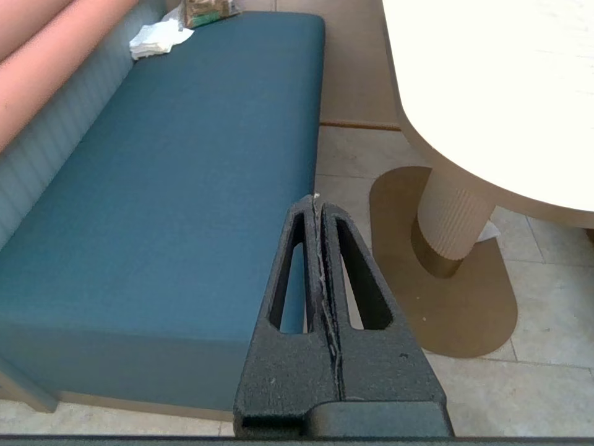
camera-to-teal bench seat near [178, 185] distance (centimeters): 74.5
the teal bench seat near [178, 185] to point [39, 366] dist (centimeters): 40.2
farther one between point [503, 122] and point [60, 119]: point [60, 119]
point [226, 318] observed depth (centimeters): 56.3
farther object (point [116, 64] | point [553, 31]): point [116, 64]
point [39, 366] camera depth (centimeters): 68.6
